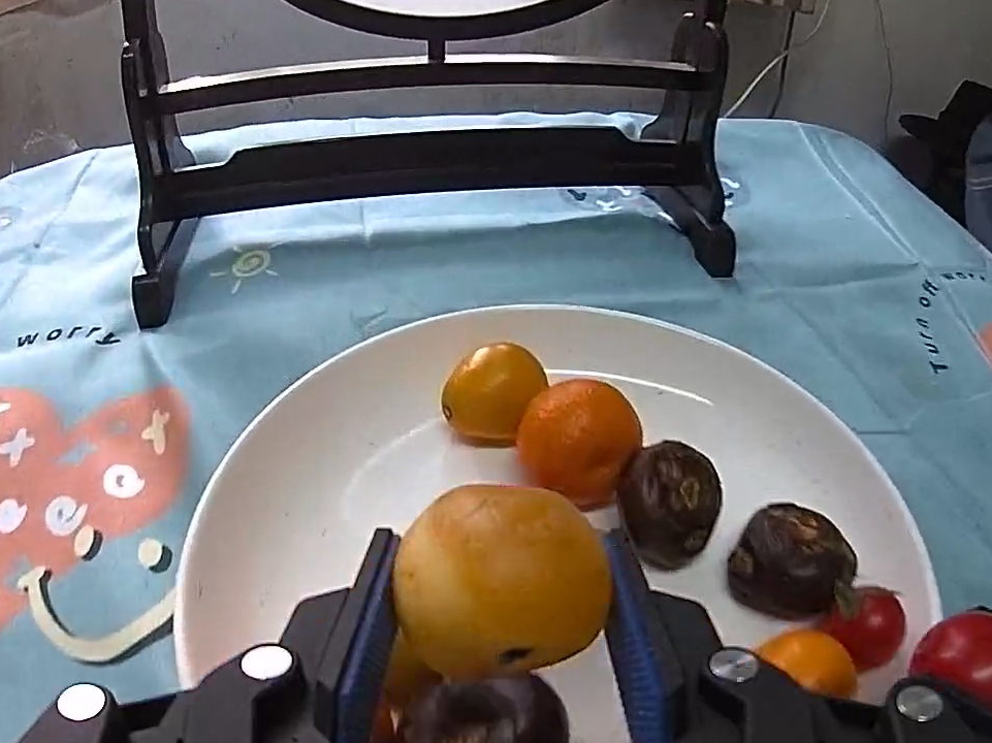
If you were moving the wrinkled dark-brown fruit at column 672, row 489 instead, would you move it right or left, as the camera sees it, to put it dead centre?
left
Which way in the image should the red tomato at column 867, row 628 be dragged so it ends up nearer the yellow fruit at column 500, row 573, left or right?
left
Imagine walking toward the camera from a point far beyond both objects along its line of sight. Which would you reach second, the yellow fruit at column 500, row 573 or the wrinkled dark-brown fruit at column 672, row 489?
the yellow fruit
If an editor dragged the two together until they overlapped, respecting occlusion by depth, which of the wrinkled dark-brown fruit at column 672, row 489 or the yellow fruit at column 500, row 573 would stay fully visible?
the yellow fruit
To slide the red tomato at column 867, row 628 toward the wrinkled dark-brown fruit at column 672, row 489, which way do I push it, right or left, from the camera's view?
left
